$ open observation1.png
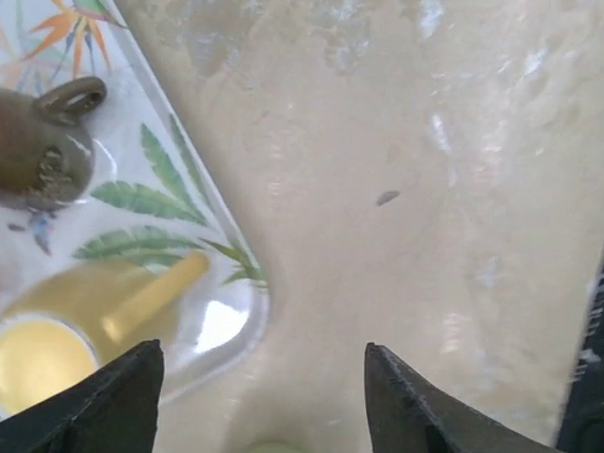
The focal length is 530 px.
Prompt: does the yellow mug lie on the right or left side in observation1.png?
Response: left

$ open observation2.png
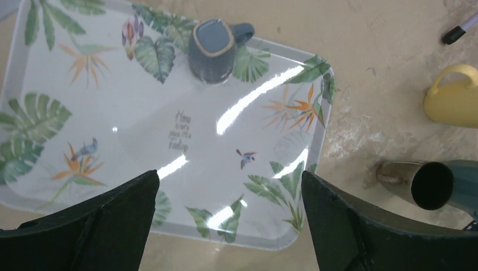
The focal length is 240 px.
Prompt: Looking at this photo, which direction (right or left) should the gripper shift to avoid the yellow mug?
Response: left

